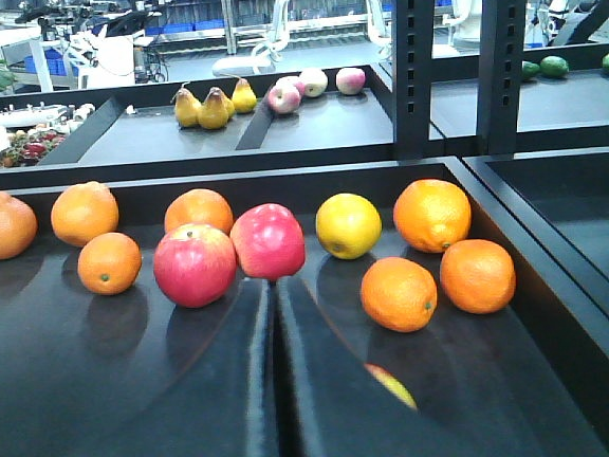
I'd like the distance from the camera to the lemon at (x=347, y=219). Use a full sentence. Seen from the camera, the lemon at (x=347, y=219) lies at a depth of 25.7 inches.
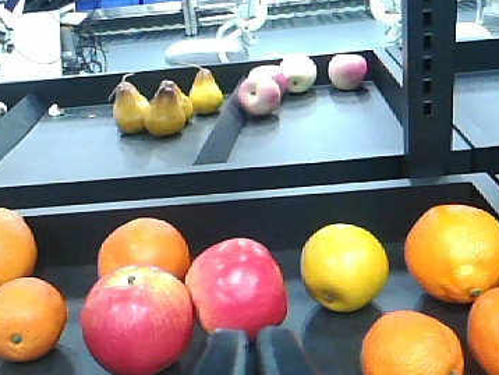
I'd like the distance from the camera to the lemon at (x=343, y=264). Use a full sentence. Seen from the camera, the lemon at (x=343, y=264) lies at a depth of 25.2 inches.
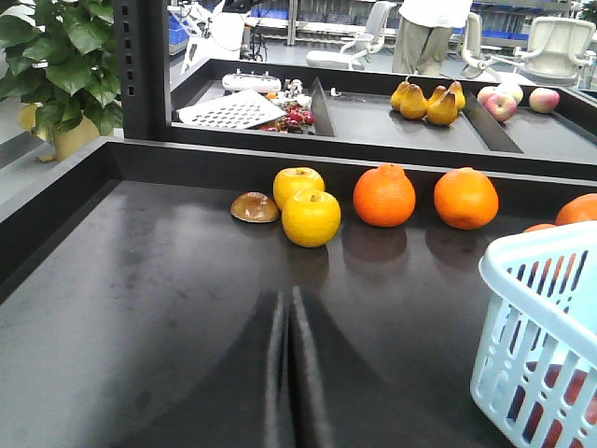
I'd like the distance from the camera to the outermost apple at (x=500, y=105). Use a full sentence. Seen from the camera, the outermost apple at (x=500, y=105) lies at a depth of 51.5 inches.
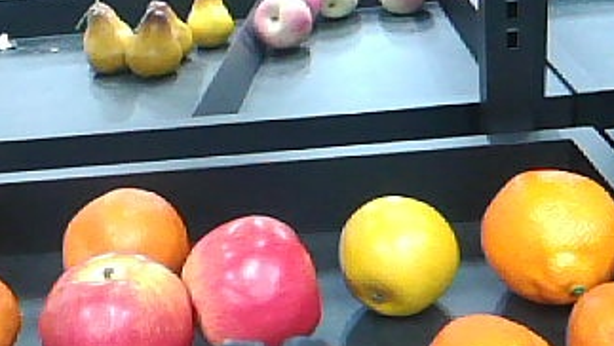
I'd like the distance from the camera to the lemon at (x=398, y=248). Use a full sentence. Seen from the camera, the lemon at (x=398, y=248) lies at a depth of 25.3 inches.
